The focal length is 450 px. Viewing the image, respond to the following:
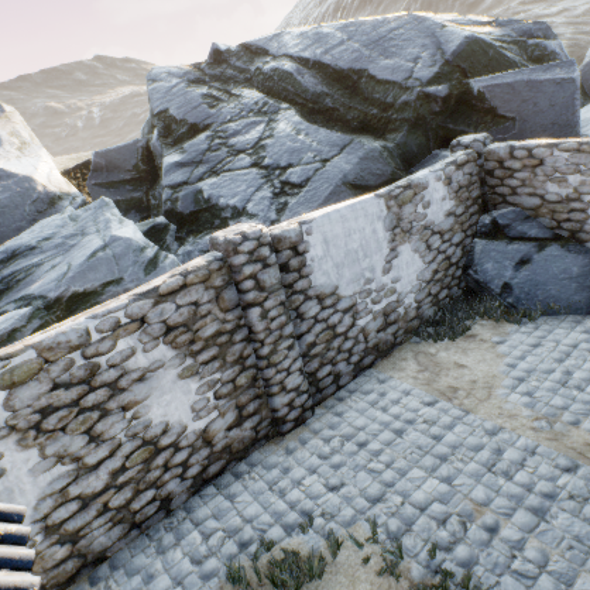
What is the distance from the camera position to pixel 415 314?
29.0 feet

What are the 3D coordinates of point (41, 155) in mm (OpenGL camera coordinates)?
(-8352, 4660, -14646)

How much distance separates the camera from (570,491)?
5335 millimetres

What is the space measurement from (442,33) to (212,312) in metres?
11.4

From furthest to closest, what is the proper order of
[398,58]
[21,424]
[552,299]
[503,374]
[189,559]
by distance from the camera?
[398,58]
[552,299]
[503,374]
[189,559]
[21,424]

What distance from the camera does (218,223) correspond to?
11.4 meters

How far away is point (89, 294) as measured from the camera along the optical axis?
9014mm

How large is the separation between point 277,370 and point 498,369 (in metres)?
3.62

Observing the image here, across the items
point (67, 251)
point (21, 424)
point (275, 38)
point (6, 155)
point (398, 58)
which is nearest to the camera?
point (21, 424)

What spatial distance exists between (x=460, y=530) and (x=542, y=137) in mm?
9239

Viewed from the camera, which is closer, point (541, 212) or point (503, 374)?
point (503, 374)

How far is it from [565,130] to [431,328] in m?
6.01

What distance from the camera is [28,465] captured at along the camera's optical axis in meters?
5.33

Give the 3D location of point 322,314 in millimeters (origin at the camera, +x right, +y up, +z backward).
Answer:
(457, -260, -7428)

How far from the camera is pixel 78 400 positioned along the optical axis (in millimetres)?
5486

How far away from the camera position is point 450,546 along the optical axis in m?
5.15

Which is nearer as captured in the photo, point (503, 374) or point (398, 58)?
point (503, 374)

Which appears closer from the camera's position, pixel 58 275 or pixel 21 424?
pixel 21 424

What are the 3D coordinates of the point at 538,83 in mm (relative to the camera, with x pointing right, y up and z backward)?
(5807, 5044, -10035)

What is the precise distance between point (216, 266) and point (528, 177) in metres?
6.56

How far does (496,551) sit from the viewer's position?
4.99 meters

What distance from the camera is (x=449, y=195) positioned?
8838 millimetres

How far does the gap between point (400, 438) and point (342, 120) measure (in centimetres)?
937
